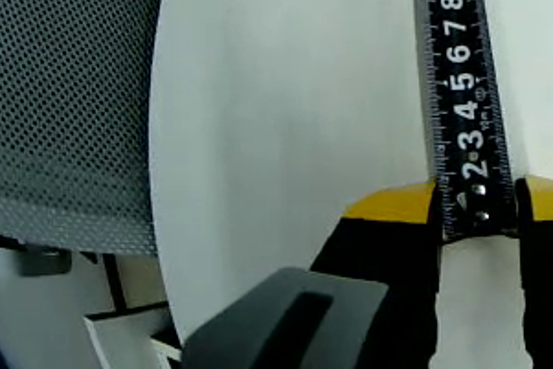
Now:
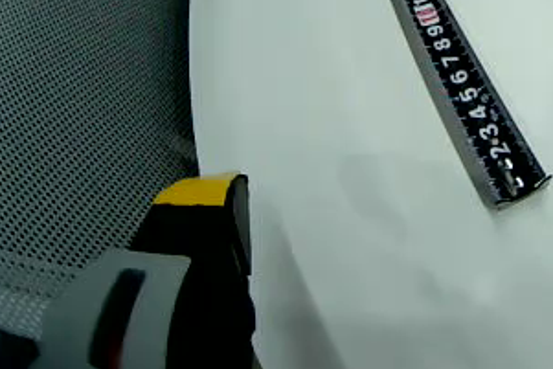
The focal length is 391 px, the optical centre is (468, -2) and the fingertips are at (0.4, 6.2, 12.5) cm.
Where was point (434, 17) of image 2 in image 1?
out of view
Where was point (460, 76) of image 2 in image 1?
[459, 52]
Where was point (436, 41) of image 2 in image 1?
out of view
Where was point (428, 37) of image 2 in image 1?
out of view
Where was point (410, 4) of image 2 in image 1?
out of view
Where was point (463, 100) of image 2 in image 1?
[452, 83]
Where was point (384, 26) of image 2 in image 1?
out of view
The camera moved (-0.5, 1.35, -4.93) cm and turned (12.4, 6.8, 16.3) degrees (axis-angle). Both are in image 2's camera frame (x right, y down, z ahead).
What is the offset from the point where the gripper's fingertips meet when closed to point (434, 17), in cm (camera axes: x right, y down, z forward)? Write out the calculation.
Same point in image 1: out of view, so can't triangulate
Depth ≈ 19.8 cm
Right of the camera = (x − centre x) × depth ÷ focal length = (434 − 468) × 19.8 ÷ 391 = -1.7 cm
Down from the camera = (y − centre y) × depth ÷ focal length = (17 − (-2)) × 19.8 ÷ 391 = 1.0 cm
From the fingertips = (right, down, depth) − fingertips = (-1.7, 1.0, 19.8) − (0.4, 6.2, 12.5) = (-2.1, -5.2, 7.3) cm
Is that point where the fingertips would close? no
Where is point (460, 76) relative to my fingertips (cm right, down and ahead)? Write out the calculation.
Same point in image 1: (459, 52)
Lens distortion: small
Without the rotation = (459, 52) rotated by (-12.4, -6.8, -16.3) degrees = (440, 149)
Shift in y = 149 − 76 = 73 px
Pixels from centre = 149 − (-2) = 151 px
Depth = (focal length × move down − pixels from centre × move ahead) ÷ shift = (391 × 1.35 − 151 × (-4.93)) ÷ 73 = (527.85 − (-744.43)) ÷ 73 = 1272.28 ÷ 73 = 17.4 cm
Right of the camera = (x − centre x) × depth ÷ focal length = (460 − 468) × 17.4 ÷ 391 = -0.4 cm
Down from the camera = (y − centre y) × depth ÷ focal length = (76 − (-2)) × 17.4 ÷ 391 = 3.5 cm
From the fingertips = (right, down, depth) − fingertips = (-0.4, 3.5, 17.4) − (0.4, 6.2, 12.5) = (-0.8, -2.7, 4.9) cm
Is that point where the fingertips would close? no
